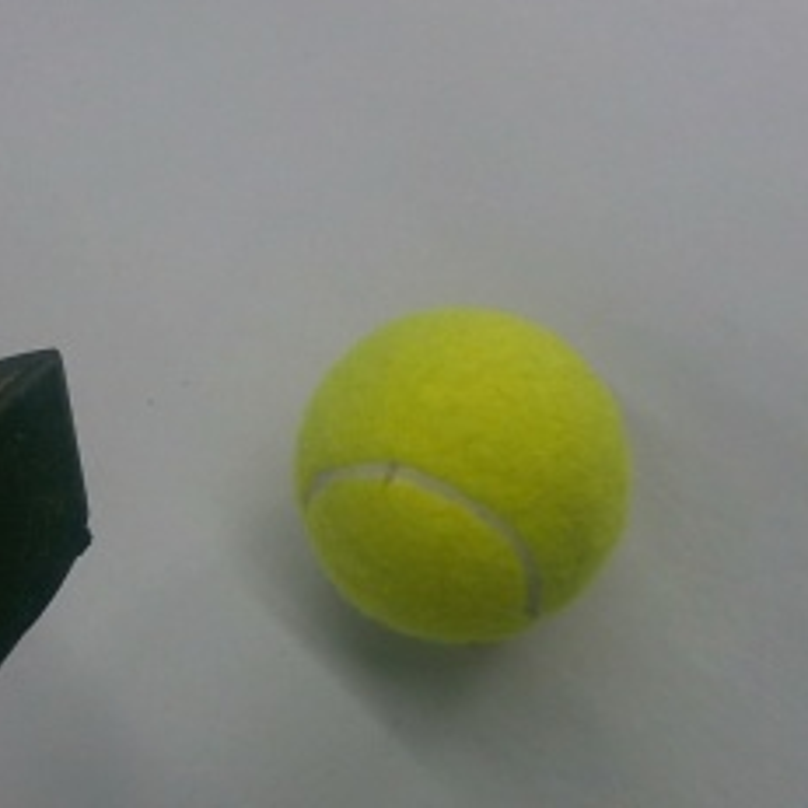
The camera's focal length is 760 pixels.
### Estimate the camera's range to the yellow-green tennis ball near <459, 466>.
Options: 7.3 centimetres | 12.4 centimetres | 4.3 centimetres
12.4 centimetres

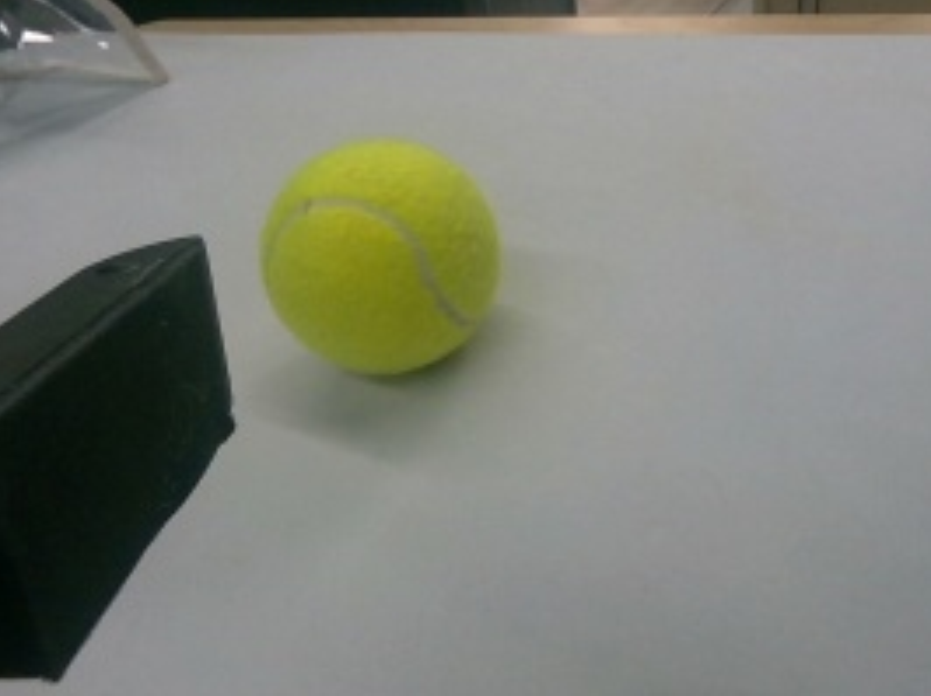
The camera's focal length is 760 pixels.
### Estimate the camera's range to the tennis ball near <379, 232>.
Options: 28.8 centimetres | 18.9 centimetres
18.9 centimetres

